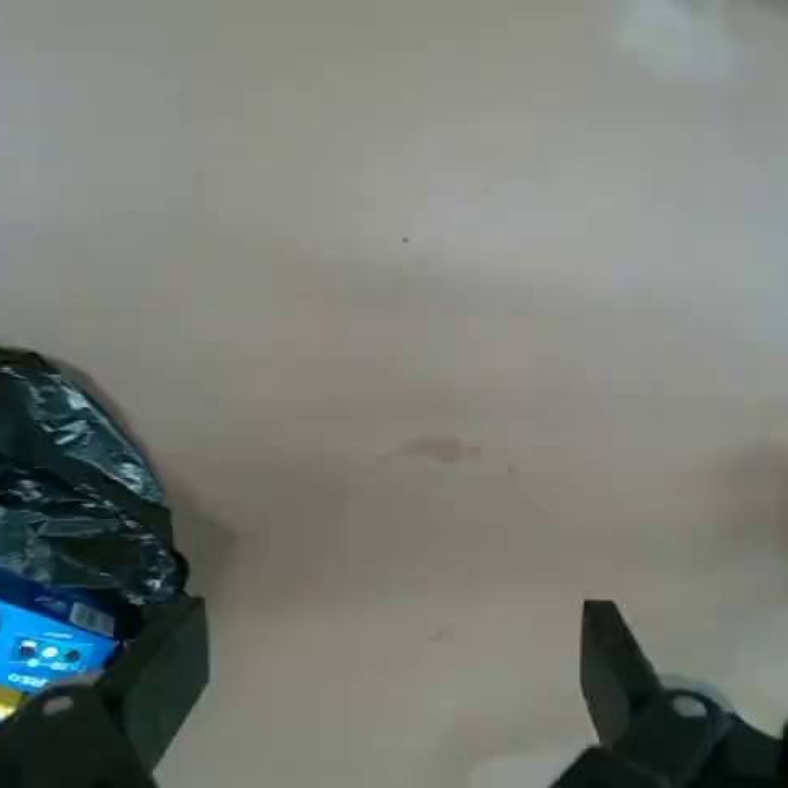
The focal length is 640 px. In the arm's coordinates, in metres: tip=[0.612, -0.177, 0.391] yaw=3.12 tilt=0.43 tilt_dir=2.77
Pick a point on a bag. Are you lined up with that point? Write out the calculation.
Bag: pixel (23, 476)
Where the gripper would land: (235, 347)
Offset right in the image ≈ -0.141 m
Offset up in the image ≈ -0.056 m
Image right, in the arm's axes = (cos(yaw), sin(yaw)) = (cos(3.12), sin(3.12)) = (-1.000, 0.022)
Image up, in the arm's axes = (-sin(yaw), cos(yaw)) = (-0.022, -1.000)
Move = offset right × image right + offset up × image up = -0.141 × (-1.000, 0.022) + (-0.056) × (-0.022, -1.000) = (0.142, 0.053) m
New position = tip + move = (0.612, -0.177) + (0.142, 0.053) = (0.754, -0.124) m
Distance to move = √(0.142² + 0.053²) = 0.152 m
Lined up (within 0.02 m)? 0.152 ≥ 0.02, so no
